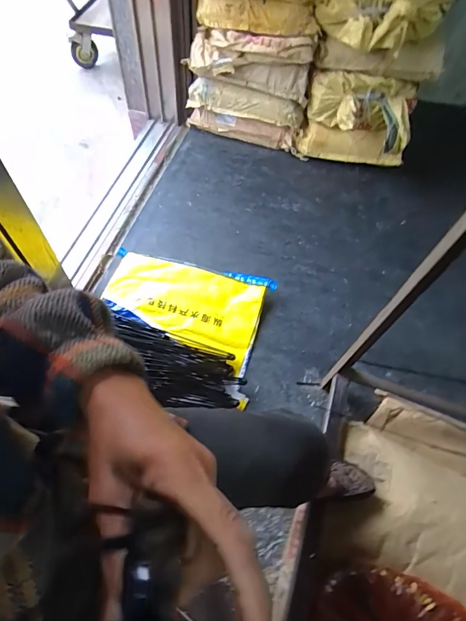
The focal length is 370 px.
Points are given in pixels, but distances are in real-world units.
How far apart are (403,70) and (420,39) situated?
10.0 cm

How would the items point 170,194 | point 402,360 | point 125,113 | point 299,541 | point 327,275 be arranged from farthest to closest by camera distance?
point 125,113 > point 170,194 > point 327,275 > point 402,360 > point 299,541

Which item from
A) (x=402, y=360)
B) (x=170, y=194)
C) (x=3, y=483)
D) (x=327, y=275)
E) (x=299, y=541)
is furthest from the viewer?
(x=170, y=194)

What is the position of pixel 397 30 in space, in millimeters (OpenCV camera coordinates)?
(483, -831, 1185)

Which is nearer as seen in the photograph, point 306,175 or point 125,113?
point 306,175

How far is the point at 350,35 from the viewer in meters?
1.230

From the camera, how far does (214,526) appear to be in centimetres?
14.7

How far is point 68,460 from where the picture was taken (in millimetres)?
320

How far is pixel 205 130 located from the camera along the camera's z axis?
1.730 metres

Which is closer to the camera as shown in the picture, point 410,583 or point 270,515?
point 410,583

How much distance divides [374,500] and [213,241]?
97.8 centimetres

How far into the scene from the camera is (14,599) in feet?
0.667

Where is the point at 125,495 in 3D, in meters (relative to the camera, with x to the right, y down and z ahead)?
(-0.051, 0.088, 0.168)

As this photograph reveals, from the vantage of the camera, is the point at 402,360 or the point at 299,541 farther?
the point at 402,360

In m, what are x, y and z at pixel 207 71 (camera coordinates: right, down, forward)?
(-0.106, -0.935, 1.487)

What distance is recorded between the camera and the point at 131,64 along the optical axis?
1684 mm

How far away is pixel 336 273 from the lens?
1.375 metres

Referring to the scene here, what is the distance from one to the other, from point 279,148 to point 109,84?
125.7 cm

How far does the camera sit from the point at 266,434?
0.436 m

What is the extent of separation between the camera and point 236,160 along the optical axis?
1.671 meters

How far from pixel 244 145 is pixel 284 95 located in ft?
0.859

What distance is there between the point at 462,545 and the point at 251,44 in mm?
1596

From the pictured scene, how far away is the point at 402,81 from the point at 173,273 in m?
1.077
